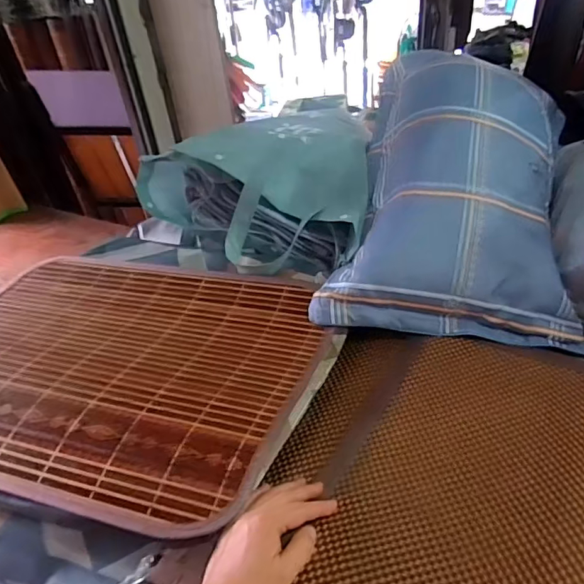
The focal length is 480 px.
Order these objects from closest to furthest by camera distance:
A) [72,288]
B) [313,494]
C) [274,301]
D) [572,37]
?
[313,494] < [274,301] < [72,288] < [572,37]

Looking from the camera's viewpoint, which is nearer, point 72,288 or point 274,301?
point 274,301

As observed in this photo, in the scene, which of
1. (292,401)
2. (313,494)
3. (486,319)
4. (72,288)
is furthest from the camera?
(72,288)

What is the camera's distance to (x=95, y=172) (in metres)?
1.72

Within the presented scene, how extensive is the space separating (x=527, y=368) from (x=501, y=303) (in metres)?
0.09

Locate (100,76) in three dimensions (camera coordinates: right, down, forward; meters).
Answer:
(-0.565, -0.641, 1.531)

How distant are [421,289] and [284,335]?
20.0cm

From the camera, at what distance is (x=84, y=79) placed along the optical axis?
5.017ft

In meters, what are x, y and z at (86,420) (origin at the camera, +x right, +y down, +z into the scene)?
(-0.235, 0.149, 0.574)

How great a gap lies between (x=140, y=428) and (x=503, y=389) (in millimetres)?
433

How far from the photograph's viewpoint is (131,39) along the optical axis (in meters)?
1.12

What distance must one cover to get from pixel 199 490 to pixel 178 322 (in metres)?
0.30

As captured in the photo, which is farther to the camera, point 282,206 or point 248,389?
point 282,206

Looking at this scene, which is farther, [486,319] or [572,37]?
[572,37]

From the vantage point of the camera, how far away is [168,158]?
0.85m

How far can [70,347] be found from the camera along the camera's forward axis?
70.5 cm

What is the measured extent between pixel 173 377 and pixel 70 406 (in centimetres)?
11.9

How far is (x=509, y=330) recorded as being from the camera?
627mm

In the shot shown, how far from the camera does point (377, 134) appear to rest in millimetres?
850

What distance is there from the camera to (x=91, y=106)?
61.47 inches

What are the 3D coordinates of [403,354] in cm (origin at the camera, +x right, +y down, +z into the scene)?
(15.4, 8.7, 64.7)

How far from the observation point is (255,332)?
68.7cm

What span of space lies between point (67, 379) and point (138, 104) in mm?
818
